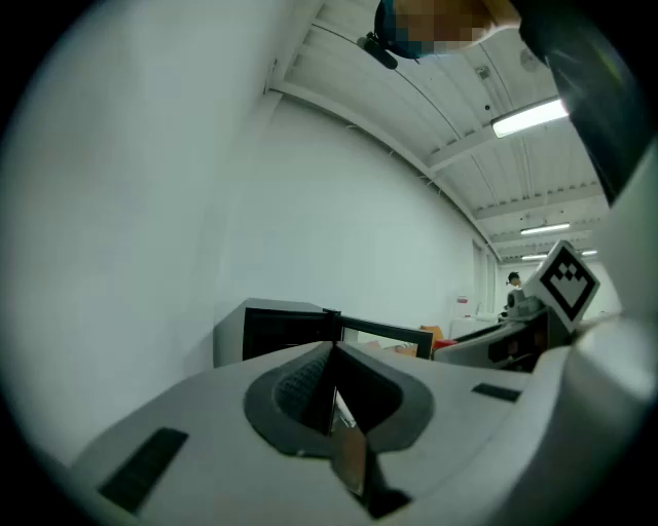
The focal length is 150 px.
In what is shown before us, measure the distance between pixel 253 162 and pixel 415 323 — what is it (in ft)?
6.60

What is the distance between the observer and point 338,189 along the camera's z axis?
1.15 meters

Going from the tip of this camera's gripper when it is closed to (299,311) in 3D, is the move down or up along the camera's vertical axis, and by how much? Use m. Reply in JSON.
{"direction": "down", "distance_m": 0.152}

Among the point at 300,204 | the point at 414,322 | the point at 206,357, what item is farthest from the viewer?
the point at 414,322

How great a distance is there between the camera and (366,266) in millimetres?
1210

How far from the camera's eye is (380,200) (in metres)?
1.36

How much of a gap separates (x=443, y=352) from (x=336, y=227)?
105.5cm

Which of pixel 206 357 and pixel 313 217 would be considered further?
pixel 313 217

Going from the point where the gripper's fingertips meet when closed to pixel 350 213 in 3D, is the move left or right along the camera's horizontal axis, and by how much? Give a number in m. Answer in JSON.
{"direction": "right", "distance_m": 0.143}

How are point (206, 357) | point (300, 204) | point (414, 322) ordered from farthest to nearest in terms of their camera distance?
point (414, 322), point (300, 204), point (206, 357)

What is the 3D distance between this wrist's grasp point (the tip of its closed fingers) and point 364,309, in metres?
1.14

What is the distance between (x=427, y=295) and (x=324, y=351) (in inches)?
73.72

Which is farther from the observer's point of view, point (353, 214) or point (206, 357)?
point (353, 214)

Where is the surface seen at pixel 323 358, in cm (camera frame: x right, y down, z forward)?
(-0.5, 6.2, 9.1)

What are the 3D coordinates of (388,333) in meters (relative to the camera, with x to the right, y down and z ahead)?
(0.199, 0.249, 0.494)

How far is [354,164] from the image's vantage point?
125.2 centimetres

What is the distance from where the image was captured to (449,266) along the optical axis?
189.8cm

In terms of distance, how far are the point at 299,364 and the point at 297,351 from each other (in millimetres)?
16

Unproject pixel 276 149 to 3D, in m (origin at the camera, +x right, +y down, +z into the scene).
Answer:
(-0.396, -0.818, 0.943)

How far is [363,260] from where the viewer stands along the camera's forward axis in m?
1.20

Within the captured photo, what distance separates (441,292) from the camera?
1747 mm

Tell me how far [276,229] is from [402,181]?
1498 millimetres

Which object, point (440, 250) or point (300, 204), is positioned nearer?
point (300, 204)

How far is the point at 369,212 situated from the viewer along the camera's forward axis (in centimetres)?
127.8

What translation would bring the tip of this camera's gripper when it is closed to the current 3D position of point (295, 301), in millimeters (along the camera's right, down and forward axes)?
(-227, 192, 825)

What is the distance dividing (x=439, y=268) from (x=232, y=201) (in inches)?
87.73

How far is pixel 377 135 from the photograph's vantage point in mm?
1319
